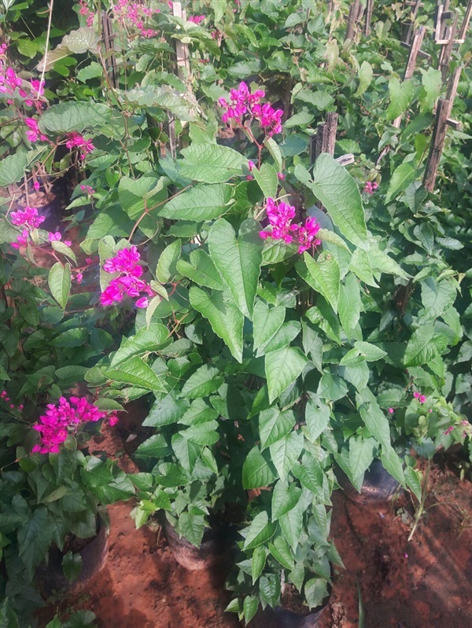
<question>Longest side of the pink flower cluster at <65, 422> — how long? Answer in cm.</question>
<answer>10.5 centimetres</answer>
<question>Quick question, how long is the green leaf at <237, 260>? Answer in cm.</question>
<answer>10.7 centimetres</answer>
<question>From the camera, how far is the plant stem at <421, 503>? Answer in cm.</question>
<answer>124.5 centimetres</answer>
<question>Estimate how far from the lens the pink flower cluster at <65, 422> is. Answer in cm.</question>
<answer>94.0 centimetres</answer>
